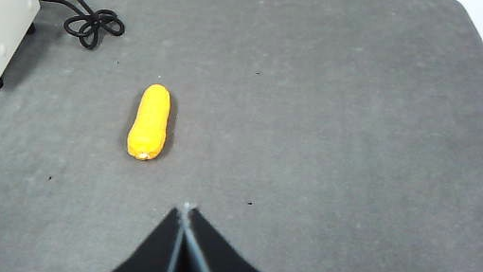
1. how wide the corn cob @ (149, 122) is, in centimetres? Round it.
4
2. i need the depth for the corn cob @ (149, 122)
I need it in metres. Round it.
0.54
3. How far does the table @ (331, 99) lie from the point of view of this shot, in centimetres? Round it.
62
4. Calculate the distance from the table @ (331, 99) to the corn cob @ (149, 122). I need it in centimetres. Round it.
27
